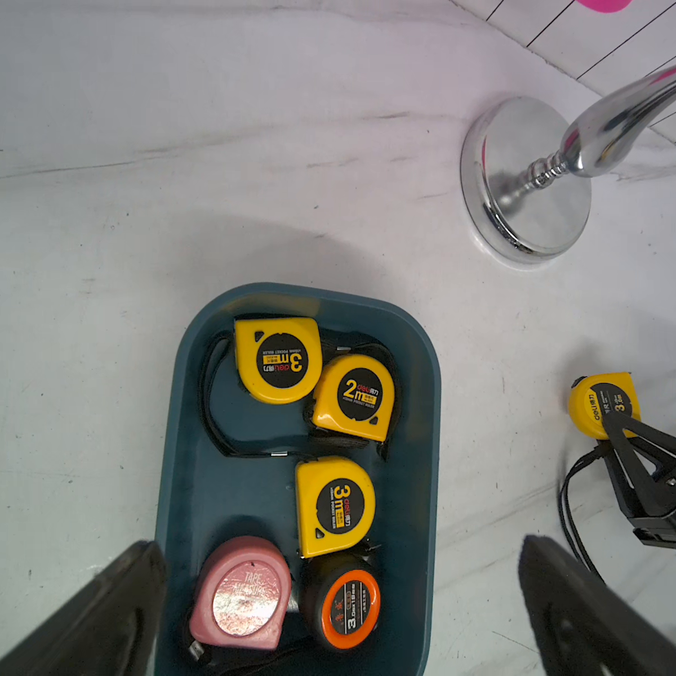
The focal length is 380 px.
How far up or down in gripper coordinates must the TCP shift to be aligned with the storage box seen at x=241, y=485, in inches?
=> Down by 4.6 inches
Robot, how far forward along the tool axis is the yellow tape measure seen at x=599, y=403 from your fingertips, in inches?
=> About 8.9 inches
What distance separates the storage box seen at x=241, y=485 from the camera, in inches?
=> About 10.4 inches
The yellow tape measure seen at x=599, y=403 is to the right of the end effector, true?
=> Yep
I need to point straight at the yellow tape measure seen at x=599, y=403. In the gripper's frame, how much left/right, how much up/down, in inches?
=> Right by 9.9 inches and down by 4.8 inches
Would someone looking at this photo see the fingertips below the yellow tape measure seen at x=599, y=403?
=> Yep
